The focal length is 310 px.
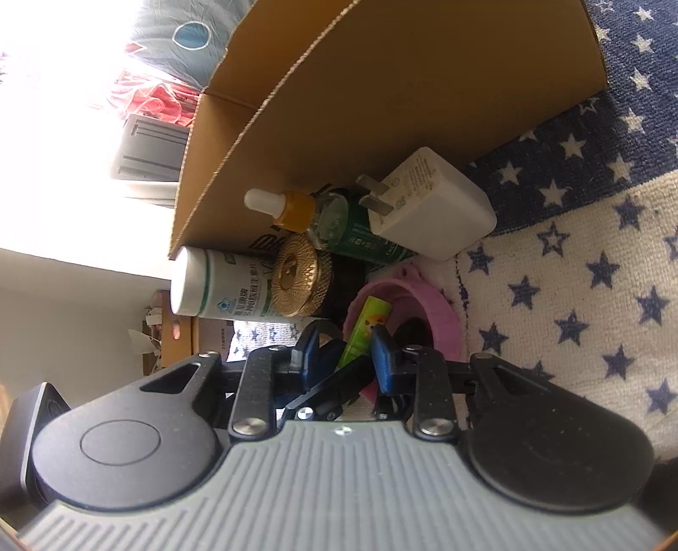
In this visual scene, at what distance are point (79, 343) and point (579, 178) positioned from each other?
5.747ft

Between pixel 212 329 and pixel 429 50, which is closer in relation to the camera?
pixel 429 50

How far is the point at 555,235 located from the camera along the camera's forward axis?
125 millimetres

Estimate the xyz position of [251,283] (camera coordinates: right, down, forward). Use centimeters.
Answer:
(-7.0, 1.9, 23.8)

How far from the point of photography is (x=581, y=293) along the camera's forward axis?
0.112 m

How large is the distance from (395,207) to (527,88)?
8.8 cm

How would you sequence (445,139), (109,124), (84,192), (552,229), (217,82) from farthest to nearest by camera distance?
(109,124) → (84,192) → (217,82) → (445,139) → (552,229)

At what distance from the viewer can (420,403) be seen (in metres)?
0.067

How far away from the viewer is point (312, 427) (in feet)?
0.197

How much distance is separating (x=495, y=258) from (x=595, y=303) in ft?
0.190

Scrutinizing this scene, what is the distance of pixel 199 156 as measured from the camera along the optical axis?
302mm

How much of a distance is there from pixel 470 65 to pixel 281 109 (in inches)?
3.12

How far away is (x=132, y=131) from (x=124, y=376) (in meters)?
1.190

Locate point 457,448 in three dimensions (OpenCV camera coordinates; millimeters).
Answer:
(23, 38, 52)

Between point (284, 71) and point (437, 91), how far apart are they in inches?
10.79

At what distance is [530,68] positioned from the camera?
0.100m

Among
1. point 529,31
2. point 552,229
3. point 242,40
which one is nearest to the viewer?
point 529,31

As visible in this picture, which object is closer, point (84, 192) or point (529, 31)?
point (529, 31)

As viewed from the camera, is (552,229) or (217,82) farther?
(217,82)

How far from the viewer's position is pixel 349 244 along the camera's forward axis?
7.08 inches

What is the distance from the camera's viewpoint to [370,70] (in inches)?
4.10

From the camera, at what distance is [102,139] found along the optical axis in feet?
5.275

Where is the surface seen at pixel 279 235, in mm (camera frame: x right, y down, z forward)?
(-48, -18, 238)
